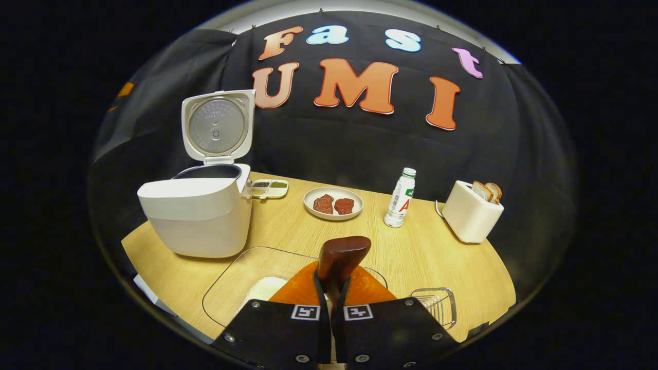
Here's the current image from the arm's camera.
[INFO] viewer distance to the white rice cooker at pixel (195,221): 189 mm
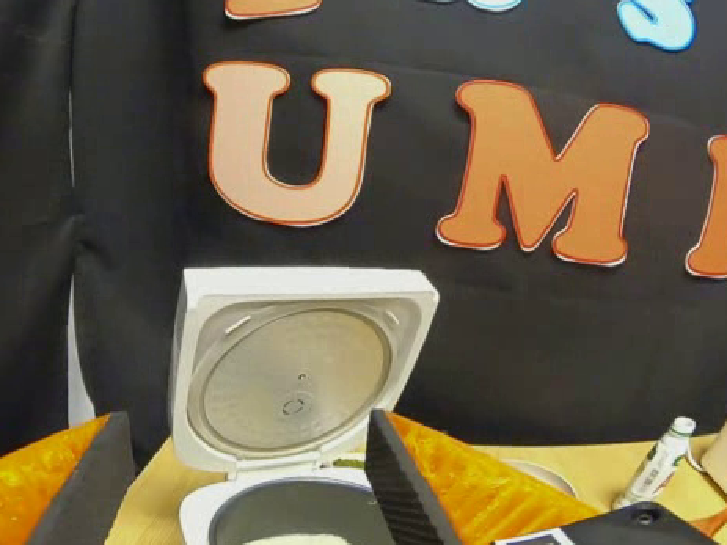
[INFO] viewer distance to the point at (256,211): 835 mm
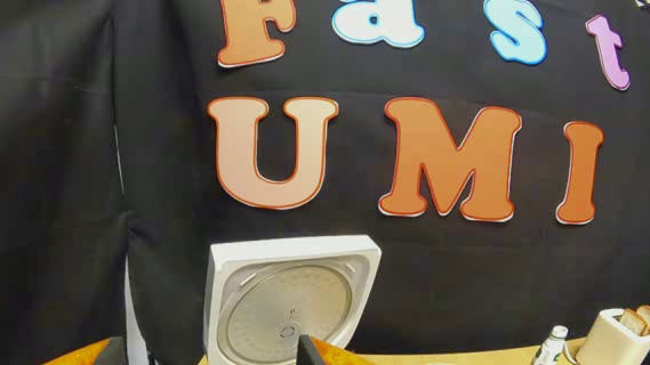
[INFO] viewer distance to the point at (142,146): 884 mm
